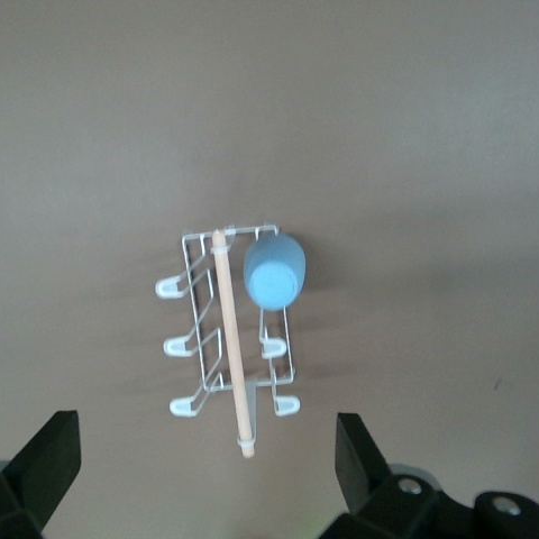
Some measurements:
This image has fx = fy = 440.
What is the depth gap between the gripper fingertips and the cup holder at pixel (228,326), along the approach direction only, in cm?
Roughly 29.1 cm.

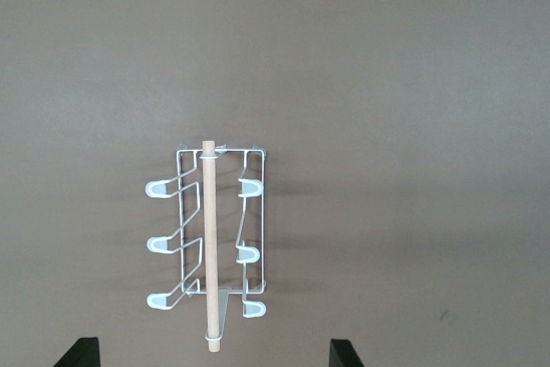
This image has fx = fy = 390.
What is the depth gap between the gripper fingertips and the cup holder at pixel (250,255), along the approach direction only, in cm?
Roughly 29.6 cm.

